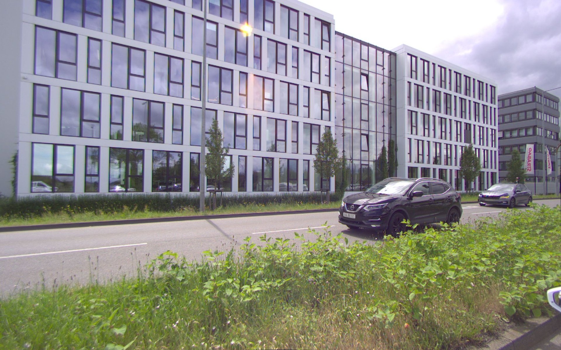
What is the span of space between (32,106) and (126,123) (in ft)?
16.7

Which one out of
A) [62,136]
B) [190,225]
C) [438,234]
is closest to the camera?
[438,234]

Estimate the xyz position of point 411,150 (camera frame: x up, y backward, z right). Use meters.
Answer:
(3.36, -37.14, 16.66)

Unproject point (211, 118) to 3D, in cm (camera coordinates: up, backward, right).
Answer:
(380, -1927, -474)

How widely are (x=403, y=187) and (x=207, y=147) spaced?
1294 centimetres

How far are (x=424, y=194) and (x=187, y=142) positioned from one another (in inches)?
722

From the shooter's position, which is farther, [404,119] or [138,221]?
[404,119]

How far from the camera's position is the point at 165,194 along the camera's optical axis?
20.8 m

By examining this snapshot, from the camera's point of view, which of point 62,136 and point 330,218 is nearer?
point 330,218

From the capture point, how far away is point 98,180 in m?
19.3

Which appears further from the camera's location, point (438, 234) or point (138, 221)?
point (138, 221)

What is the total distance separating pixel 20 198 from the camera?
1640 centimetres

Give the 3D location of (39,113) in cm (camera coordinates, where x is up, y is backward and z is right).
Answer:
(377, -1782, -1509)

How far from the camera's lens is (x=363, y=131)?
112 feet

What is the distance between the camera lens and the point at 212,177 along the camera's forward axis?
1913 centimetres

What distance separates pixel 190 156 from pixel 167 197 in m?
7.09

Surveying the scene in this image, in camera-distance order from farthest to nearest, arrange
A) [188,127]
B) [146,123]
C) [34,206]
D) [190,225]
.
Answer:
[188,127], [146,123], [34,206], [190,225]

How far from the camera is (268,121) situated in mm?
28282

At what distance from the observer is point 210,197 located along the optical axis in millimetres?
22281

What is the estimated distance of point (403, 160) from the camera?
119ft

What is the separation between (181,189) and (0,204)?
33.0 ft

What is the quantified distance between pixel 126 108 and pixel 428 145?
36148mm

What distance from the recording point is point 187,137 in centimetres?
2238
